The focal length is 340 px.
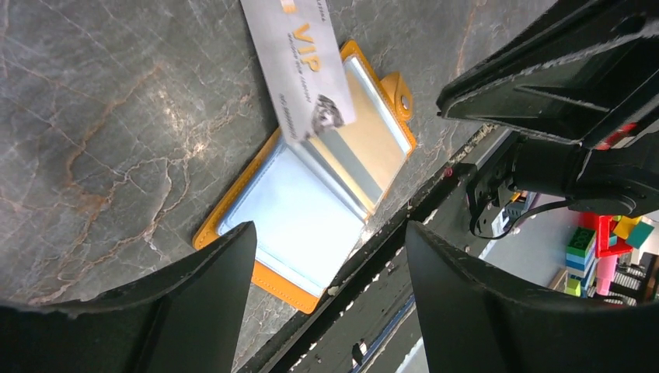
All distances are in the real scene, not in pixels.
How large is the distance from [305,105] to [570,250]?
687mm

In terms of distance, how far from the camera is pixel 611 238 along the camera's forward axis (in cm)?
69.2

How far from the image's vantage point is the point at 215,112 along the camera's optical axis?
0.17 m

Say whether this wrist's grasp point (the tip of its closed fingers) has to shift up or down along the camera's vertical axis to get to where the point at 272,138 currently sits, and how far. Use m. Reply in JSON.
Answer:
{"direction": "up", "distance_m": 0.047}

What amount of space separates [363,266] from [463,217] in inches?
5.62

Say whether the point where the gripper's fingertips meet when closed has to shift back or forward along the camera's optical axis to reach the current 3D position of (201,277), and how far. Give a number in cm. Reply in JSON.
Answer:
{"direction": "back", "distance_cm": 6.3}

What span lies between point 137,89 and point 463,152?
29.4 cm

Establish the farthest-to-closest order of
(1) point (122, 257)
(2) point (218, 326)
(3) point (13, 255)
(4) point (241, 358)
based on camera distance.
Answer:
(4) point (241, 358) → (1) point (122, 257) → (3) point (13, 255) → (2) point (218, 326)

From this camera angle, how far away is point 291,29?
0.19 metres

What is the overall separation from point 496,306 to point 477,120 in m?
0.14

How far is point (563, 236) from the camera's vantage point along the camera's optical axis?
0.62 metres

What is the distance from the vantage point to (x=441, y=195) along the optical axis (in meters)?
0.33

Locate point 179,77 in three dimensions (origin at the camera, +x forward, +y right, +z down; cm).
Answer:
(15.8, -7.4, -5.2)

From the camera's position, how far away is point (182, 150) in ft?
0.54

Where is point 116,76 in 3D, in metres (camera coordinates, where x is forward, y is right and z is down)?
(0.143, -0.093, -0.048)

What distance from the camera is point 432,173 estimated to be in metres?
0.31

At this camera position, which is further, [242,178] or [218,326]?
[242,178]

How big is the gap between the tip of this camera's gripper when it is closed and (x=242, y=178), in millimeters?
67

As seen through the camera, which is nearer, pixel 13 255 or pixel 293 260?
pixel 13 255

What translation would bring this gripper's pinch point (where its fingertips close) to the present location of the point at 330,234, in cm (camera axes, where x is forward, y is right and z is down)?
(7.8, -0.1, 1.3)

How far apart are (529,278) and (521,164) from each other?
10.33 inches

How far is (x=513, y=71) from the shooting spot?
6.33 inches

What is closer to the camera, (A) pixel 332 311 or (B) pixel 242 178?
(B) pixel 242 178

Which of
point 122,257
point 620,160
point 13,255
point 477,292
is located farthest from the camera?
point 620,160

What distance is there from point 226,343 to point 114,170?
95 millimetres

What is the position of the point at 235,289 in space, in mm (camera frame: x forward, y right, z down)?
(114, -34, 34)

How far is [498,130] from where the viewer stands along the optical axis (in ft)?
1.26
